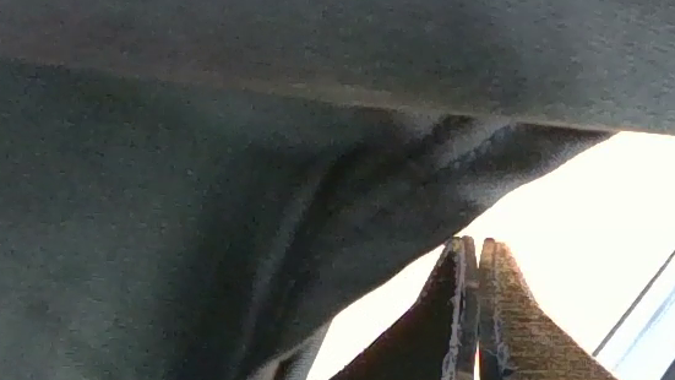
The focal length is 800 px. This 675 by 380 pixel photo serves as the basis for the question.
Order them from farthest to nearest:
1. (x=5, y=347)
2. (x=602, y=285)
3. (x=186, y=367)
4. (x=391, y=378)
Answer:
(x=602, y=285) → (x=186, y=367) → (x=5, y=347) → (x=391, y=378)

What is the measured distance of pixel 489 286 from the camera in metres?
0.117

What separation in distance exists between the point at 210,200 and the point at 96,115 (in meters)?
0.024

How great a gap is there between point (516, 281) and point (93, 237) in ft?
0.217

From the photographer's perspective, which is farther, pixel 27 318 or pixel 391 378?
pixel 27 318

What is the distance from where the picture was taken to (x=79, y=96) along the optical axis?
126 mm

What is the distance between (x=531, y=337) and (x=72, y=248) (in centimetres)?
7.3

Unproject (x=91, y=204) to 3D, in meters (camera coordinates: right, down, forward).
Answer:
(-0.037, 0.002, 0.130)

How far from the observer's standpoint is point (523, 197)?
19.7 centimetres

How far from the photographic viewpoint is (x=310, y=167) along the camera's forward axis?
0.150 meters

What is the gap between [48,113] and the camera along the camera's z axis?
4.87 inches

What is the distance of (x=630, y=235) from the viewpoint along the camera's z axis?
0.238 meters

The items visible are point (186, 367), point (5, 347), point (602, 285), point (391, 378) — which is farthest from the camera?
point (602, 285)

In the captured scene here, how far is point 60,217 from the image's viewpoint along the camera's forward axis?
0.128 metres

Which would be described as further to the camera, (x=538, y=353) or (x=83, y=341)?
(x=83, y=341)

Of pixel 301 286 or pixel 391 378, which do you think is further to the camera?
pixel 301 286

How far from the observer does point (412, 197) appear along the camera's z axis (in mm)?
153

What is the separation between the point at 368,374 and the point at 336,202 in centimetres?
6.8

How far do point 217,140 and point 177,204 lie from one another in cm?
1.2

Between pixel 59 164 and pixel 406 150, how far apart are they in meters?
0.059

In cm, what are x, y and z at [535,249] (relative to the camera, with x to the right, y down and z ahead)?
(5.3, 1.6, 20.8)

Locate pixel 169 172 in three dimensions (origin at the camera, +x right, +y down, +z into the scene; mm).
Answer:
(-26, -3, 137)

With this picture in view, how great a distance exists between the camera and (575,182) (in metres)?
0.209
